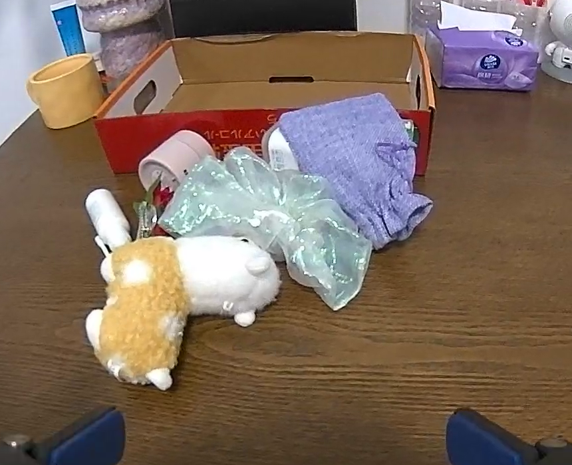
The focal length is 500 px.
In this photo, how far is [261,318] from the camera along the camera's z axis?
0.344 m

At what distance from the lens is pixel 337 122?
1.301 ft

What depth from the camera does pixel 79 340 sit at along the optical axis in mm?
343

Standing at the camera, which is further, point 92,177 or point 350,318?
point 92,177

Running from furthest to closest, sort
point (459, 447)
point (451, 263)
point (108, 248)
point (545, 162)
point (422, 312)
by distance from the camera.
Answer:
point (545, 162) → point (108, 248) → point (451, 263) → point (422, 312) → point (459, 447)

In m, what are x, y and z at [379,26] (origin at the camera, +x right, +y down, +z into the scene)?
(0.148, -0.335, 0.740)

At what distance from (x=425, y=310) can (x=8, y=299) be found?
34.8 cm

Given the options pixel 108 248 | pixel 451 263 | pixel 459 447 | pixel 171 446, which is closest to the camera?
pixel 459 447

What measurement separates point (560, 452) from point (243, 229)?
28.3 centimetres

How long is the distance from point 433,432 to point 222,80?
55.1 centimetres

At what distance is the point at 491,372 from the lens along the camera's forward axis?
29.2 centimetres

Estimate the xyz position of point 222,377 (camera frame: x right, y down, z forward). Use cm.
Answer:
(-4.1, 9.3, 30.9)

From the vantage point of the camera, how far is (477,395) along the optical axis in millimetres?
280

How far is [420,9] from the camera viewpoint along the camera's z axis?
2.161 feet

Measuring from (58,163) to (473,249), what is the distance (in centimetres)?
47.8

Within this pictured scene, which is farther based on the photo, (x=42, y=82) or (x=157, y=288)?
(x=42, y=82)

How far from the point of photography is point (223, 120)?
0.454 metres

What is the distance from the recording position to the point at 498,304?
33.6 cm

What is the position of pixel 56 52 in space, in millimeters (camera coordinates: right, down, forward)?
(-437, -360, 840)

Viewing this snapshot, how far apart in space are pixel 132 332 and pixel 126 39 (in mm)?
571

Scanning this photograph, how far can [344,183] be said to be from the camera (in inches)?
14.86

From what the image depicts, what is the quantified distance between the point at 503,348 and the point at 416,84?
1.144 feet

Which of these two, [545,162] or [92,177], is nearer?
[545,162]
